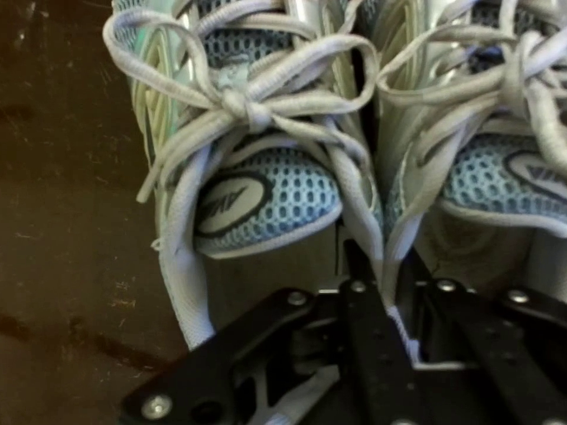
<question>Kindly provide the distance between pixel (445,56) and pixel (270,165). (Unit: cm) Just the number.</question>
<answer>6.5</answer>
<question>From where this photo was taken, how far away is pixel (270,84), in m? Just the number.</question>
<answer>0.134</answer>
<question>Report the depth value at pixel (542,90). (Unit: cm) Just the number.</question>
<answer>11.8</answer>
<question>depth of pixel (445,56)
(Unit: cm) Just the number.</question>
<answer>13.6</answer>
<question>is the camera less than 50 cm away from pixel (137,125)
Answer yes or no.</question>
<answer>yes</answer>
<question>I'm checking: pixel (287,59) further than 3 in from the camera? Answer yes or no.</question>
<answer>yes</answer>
